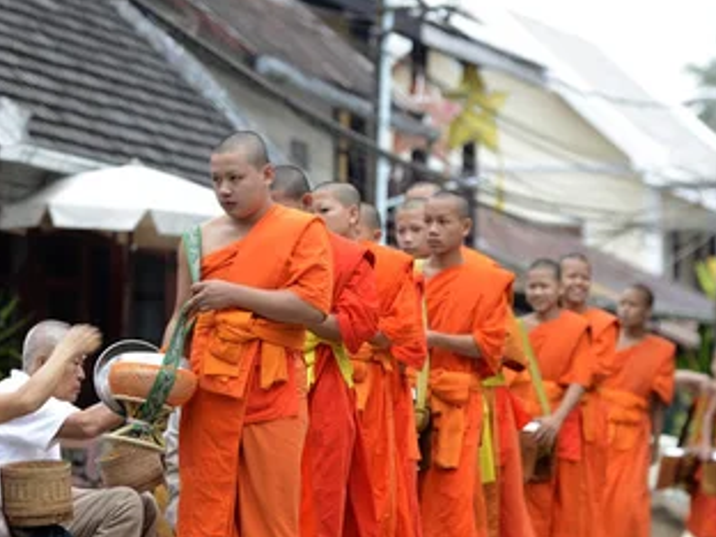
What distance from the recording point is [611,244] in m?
47.4

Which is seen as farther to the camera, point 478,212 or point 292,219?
point 478,212

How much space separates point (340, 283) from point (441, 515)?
2336mm

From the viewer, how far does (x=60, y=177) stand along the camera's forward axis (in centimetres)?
1908

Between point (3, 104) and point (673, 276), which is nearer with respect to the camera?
point (3, 104)

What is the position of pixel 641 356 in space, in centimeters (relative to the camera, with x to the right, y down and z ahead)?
(188, 59, 1741)

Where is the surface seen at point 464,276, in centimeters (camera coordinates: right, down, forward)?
(51, 4, 1255)

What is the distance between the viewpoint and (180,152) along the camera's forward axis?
866 inches

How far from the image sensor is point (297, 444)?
970 cm

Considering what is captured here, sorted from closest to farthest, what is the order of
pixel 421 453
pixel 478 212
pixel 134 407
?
1. pixel 134 407
2. pixel 421 453
3. pixel 478 212

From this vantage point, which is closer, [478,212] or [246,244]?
[246,244]

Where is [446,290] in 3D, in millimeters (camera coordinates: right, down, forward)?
(422, 104, 12511)

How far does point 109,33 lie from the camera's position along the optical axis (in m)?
23.0

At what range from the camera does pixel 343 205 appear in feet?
37.4

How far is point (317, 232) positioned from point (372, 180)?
18.0 metres

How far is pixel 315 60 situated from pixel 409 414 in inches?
659

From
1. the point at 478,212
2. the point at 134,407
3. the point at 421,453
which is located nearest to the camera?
the point at 134,407

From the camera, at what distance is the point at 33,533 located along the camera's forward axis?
9.67m

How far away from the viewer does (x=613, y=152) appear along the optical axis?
147 ft

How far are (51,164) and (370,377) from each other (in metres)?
7.42

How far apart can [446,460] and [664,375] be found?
547 cm

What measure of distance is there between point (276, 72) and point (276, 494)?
53.7 ft

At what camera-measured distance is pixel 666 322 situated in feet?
141
